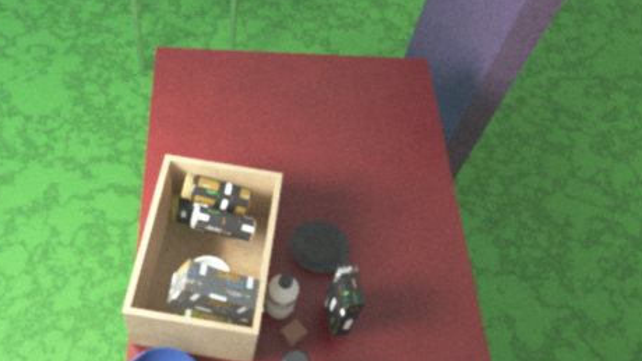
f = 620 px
> How far is the box located at (344, 300) from me, looking through this camera?
1.24 metres
> I'm trying to tell which is farther from the camera, the spot at (94, 243) or the spot at (208, 213).
the spot at (94, 243)
> Note to self: check how much farther the spot at (611, 191) is from the camera than the spot at (293, 135).
1.02 metres
> What distance is the can located at (224, 223) from the camera at?
1.31 metres
> please estimate depth for the spot at (201, 247)
1.42 metres
> What depth does the camera see the spot at (172, 250) at?
1.40 metres
> Looking at this photo, what's the depth of the spot at (302, 243)?
1.47 metres
> Could you tell me how far apart the spot at (172, 250) and the spot at (208, 213) really are?
0.17 metres
